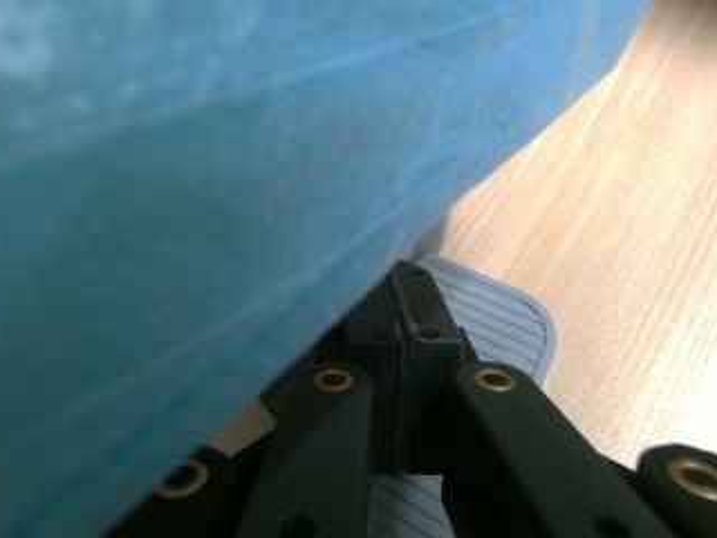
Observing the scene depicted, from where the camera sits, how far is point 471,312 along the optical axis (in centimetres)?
12.3

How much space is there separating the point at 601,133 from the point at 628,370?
82mm

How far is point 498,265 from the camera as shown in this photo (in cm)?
13.4

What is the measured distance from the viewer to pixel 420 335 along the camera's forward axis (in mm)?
76

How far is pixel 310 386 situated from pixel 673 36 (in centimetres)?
19.2

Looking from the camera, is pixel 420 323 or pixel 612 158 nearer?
pixel 420 323

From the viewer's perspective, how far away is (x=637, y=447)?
10.3 cm

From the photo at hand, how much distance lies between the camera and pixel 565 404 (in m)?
0.110

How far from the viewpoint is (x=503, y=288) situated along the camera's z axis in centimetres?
12.6

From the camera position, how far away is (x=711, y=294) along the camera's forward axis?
120 mm

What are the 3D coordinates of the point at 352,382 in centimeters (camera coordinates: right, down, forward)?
(-0.1, 1.6, 6.9)

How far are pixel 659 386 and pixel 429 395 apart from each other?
0.065 meters

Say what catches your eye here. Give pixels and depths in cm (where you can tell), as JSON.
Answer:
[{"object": "grey ribbed pedal", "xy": [498, 321], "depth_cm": 12.0}, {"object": "blue liner", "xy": [146, 225]}]

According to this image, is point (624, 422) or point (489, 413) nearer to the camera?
point (489, 413)

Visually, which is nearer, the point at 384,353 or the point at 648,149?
the point at 384,353

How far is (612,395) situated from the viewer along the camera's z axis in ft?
0.360

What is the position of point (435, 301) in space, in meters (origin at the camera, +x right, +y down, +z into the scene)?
(0.013, 0.006, 0.086)

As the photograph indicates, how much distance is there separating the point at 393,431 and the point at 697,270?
0.095 meters
